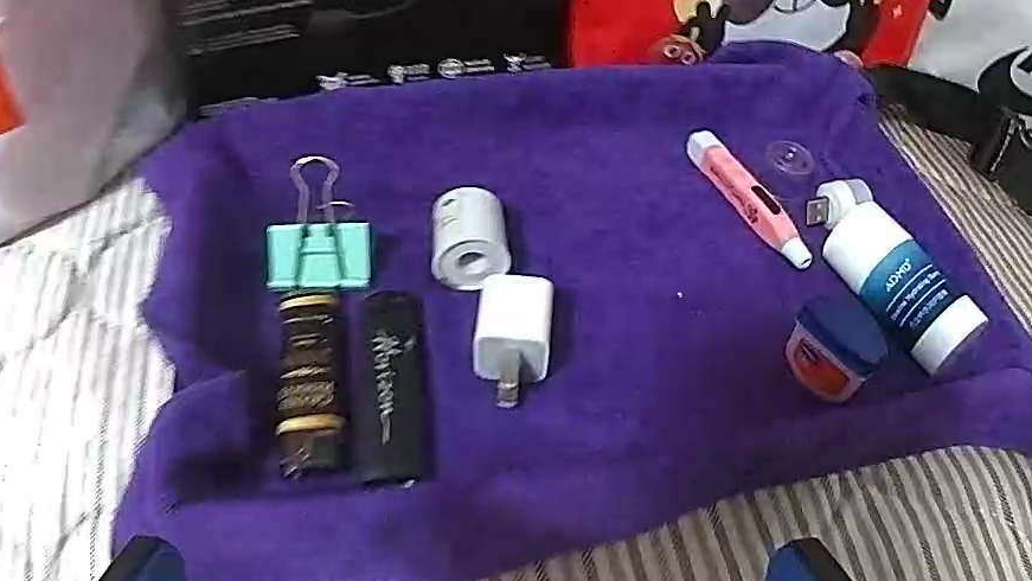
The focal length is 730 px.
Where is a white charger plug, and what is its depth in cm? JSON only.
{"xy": [512, 333], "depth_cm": 25.1}
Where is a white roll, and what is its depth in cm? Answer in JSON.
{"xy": [470, 236], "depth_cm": 27.8}
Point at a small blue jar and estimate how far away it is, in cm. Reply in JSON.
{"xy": [835, 352], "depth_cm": 24.3}
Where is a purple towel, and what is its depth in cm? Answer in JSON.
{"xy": [608, 416], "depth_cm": 26.1}
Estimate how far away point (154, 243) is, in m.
0.33
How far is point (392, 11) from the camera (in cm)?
33.9
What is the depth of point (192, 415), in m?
0.23
